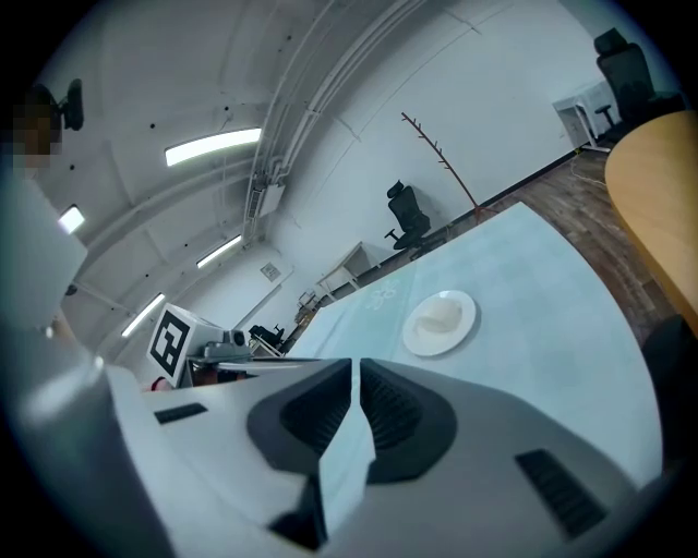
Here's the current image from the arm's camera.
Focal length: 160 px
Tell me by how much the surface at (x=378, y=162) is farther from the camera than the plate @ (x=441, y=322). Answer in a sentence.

Relative to the camera, the surface at (x=378, y=162) is deeper than the plate @ (x=441, y=322) by 1.9 meters.

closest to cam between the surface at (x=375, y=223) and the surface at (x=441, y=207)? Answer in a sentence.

For the surface at (x=375, y=223) versus the surface at (x=441, y=207), closer to the camera is the surface at (x=441, y=207).

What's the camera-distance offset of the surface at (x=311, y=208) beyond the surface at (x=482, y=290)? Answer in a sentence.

The front-to-back separation from the surface at (x=482, y=290) back to the surface at (x=311, y=208) is 3.0 meters.

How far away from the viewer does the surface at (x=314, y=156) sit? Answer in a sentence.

The surface at (x=314, y=156) lies at roughly 2.6 meters from the camera.

